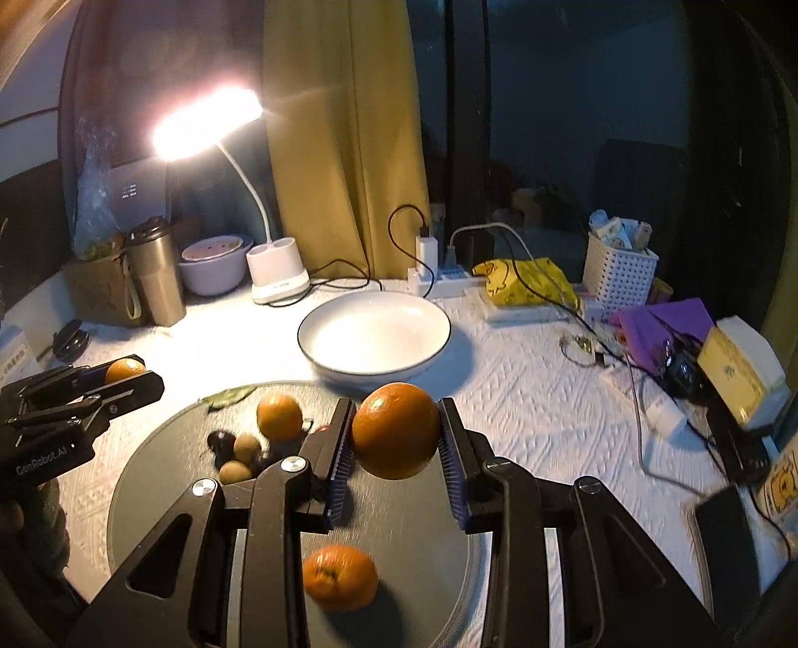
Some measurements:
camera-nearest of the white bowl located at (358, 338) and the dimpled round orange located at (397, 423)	The dimpled round orange.
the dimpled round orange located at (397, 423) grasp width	3.0 cm.
